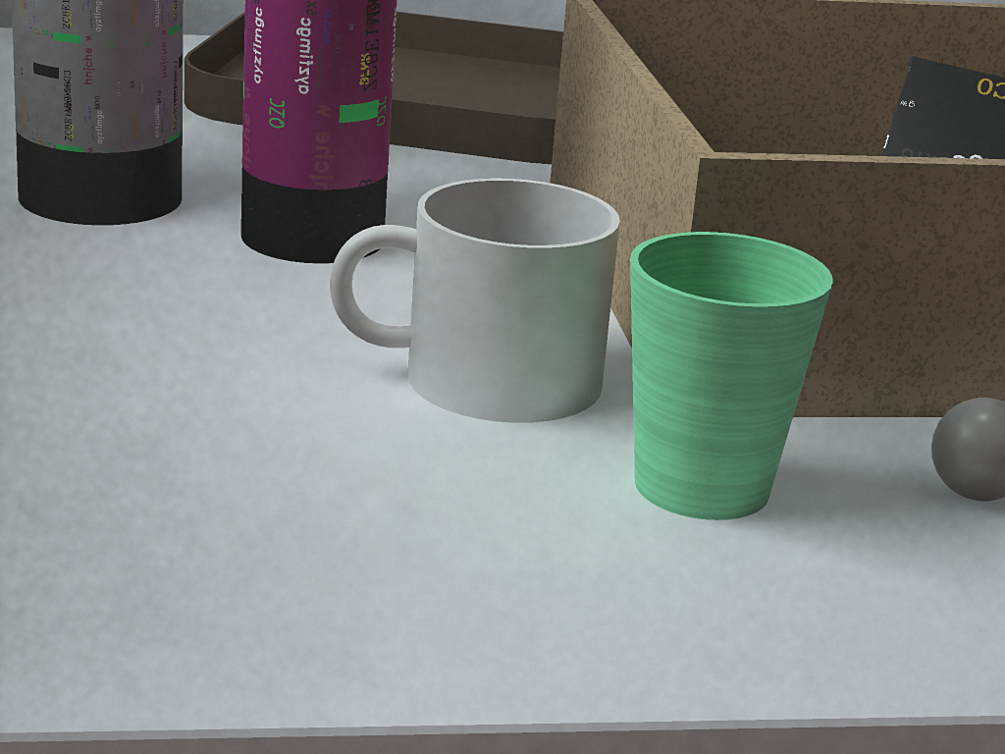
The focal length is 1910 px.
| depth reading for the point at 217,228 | 102 centimetres |
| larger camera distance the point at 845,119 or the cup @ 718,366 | The point at 845,119 |
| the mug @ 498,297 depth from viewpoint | 80 centimetres |
